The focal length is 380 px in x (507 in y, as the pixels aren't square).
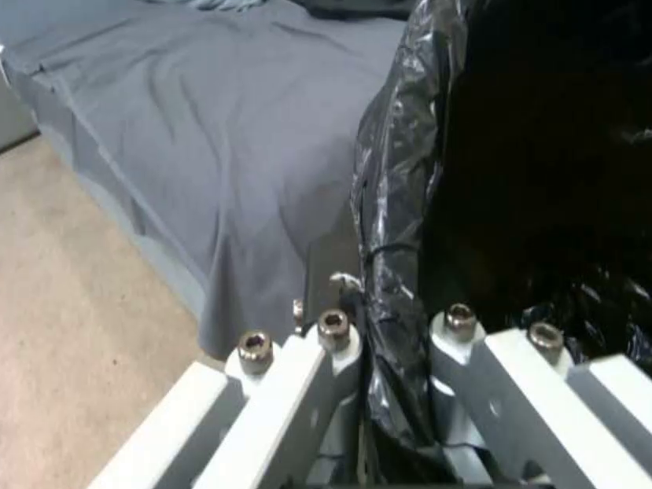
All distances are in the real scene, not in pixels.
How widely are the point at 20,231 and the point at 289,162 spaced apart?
3.229 feet

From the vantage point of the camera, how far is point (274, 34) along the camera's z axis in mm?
747

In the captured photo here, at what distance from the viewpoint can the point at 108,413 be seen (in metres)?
0.620

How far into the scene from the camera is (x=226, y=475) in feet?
0.209

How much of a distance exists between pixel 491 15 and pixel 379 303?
0.092 m

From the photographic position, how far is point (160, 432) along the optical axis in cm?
7.2

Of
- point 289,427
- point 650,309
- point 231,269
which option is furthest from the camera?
point 231,269

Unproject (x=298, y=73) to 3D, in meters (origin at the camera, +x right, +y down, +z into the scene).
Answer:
(-0.042, -0.198, 0.597)

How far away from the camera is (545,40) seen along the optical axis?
158mm

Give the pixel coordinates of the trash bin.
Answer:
[557,144]

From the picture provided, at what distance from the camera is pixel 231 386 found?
3.32 inches

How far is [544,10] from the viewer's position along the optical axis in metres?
0.149

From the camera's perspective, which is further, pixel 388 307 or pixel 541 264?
pixel 541 264

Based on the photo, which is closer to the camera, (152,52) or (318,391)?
(318,391)

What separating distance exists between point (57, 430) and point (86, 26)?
2.642ft

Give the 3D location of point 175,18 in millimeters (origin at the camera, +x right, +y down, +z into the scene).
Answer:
(-366, -414, 930)

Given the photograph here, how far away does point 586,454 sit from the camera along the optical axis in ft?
0.201

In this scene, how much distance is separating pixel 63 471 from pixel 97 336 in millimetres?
216
